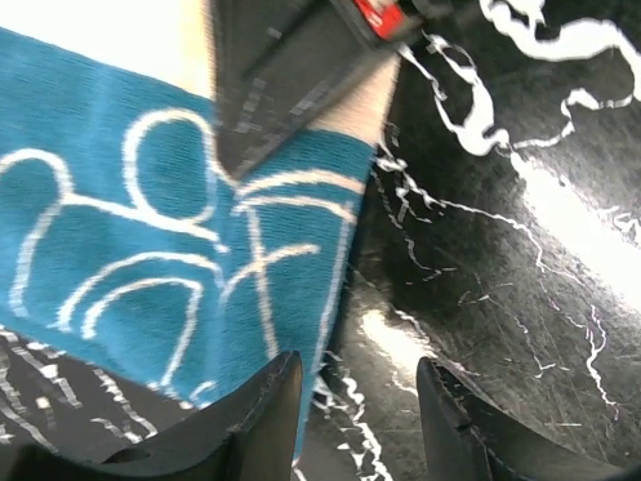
the towel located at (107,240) camera range: 213 mm
left/right shift for the towel: left: 109 mm
